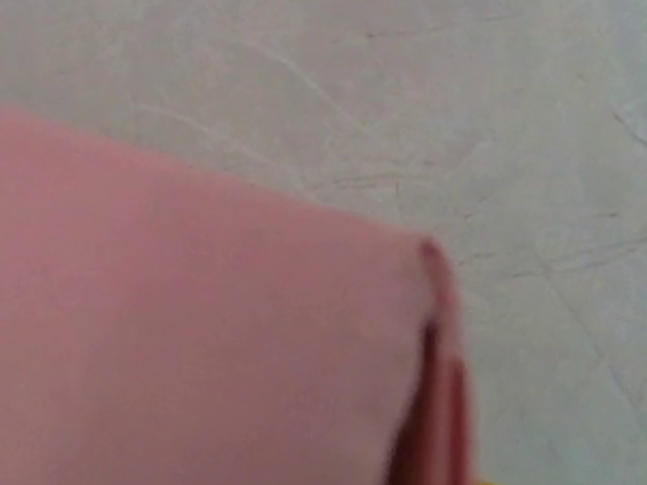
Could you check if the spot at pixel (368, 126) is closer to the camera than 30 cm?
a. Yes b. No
a
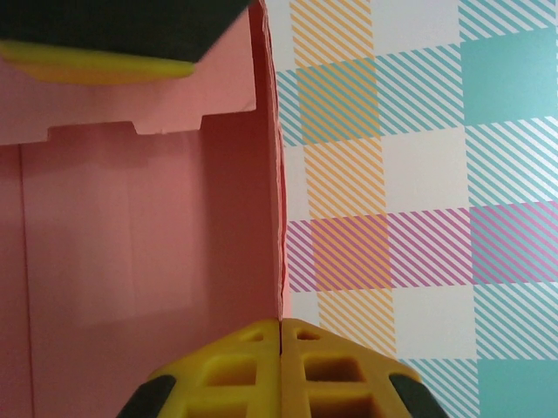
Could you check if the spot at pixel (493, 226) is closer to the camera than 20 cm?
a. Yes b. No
b
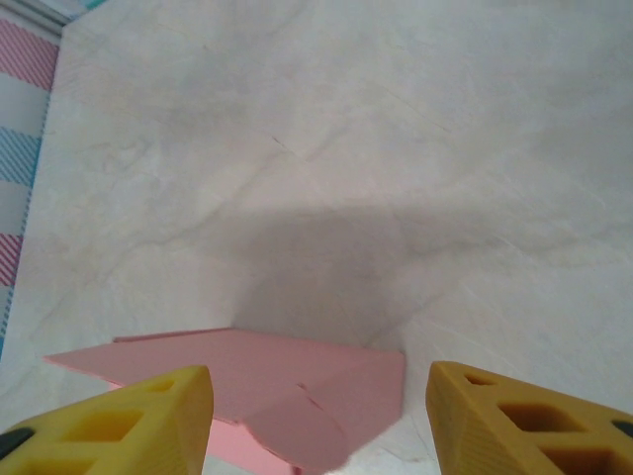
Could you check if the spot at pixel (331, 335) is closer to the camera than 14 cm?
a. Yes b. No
b
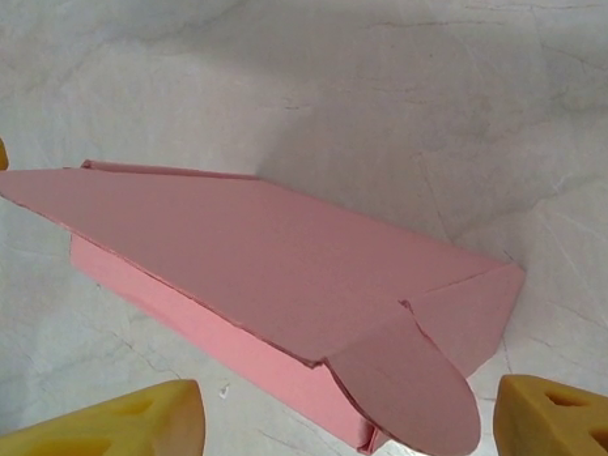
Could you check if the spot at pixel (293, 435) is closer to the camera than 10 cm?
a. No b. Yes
a
